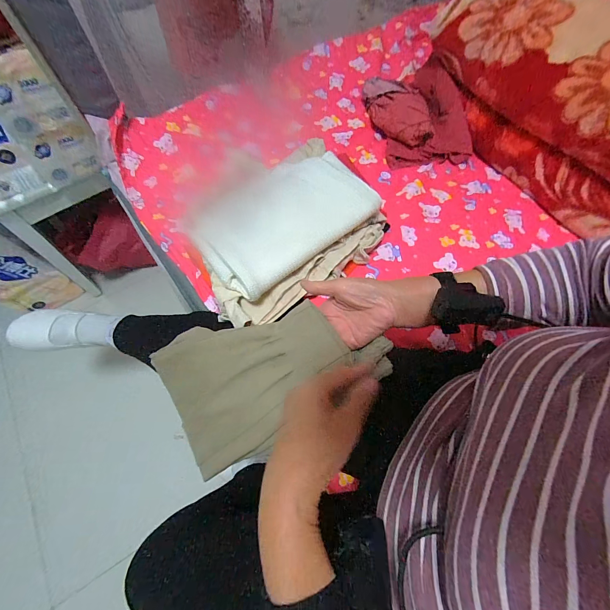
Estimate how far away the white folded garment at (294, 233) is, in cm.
55.3
